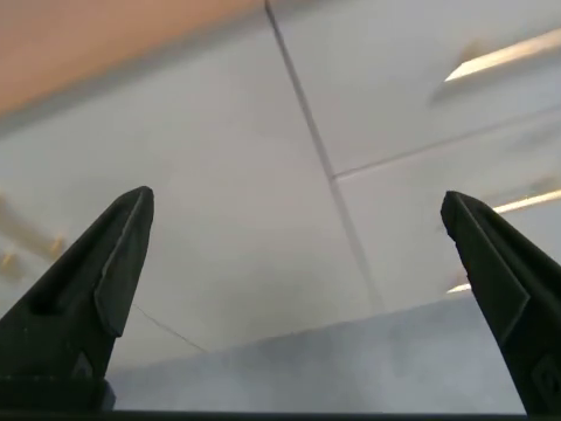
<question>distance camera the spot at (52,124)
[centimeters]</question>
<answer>33.3 cm, roughly.</answer>
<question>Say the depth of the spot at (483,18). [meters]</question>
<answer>Its depth is about 0.299 m.</answer>
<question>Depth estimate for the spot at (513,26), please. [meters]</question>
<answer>The depth is 0.307 m.</answer>
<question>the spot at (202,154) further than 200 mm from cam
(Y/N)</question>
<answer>Y</answer>
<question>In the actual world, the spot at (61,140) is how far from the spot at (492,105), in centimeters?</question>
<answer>Best guess: 40.3 cm.</answer>
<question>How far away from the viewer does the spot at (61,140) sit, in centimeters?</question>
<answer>Roughly 34.6 cm.</answer>
